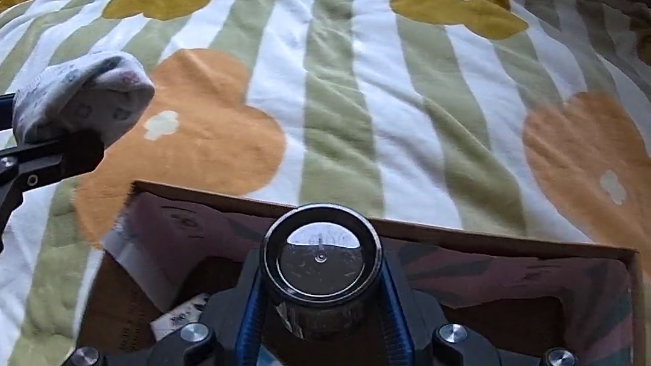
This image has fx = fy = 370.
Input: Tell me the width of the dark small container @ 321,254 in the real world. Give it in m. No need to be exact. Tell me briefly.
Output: The real width of the dark small container @ 321,254 is roughly 0.03 metres.
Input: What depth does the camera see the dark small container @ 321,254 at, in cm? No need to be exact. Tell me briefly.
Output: In camera coordinates, the dark small container @ 321,254 has a depth of 10 centimetres.
